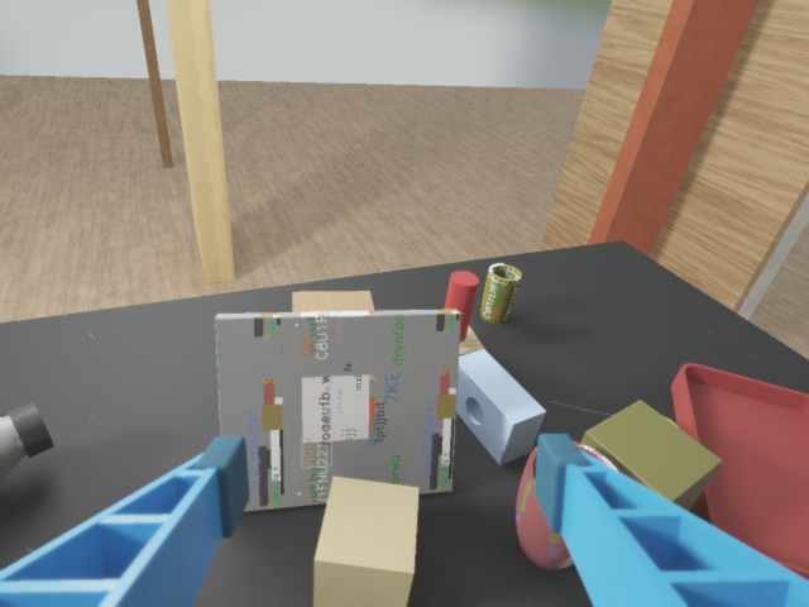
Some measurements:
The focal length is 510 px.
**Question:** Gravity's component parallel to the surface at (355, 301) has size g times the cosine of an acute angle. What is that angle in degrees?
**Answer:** 90°

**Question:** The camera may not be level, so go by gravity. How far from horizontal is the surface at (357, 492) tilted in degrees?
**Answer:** 0°

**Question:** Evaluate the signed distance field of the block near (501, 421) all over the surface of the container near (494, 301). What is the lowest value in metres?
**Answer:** 0.098 metres

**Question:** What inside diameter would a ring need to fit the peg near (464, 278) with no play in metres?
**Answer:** 0.023 metres

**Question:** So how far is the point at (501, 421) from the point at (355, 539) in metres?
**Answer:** 0.137 metres

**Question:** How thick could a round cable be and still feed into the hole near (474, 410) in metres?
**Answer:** 0.021 metres

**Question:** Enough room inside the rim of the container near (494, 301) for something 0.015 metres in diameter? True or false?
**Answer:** True

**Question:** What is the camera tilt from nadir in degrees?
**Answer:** 56°

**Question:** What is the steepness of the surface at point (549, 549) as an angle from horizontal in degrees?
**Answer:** 81°

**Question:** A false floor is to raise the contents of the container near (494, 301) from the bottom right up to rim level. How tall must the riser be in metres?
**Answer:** 0.049 metres

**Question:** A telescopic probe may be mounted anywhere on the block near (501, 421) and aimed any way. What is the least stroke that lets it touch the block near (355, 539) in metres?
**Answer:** 0.087 metres

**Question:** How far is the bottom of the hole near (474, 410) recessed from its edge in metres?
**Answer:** 0.003 metres

